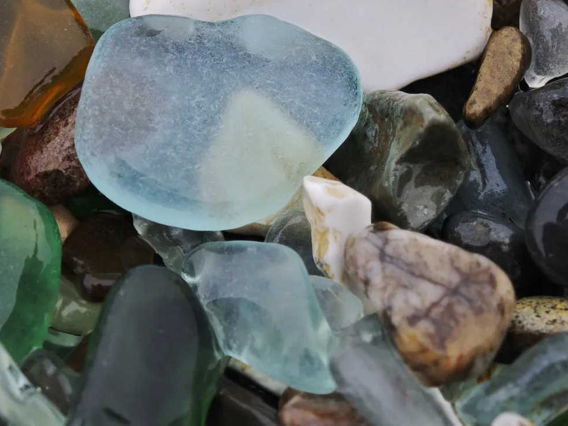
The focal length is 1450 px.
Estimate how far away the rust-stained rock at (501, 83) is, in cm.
27.6
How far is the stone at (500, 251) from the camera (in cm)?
27.7
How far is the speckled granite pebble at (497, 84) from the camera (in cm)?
27.6
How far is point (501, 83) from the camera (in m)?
0.273
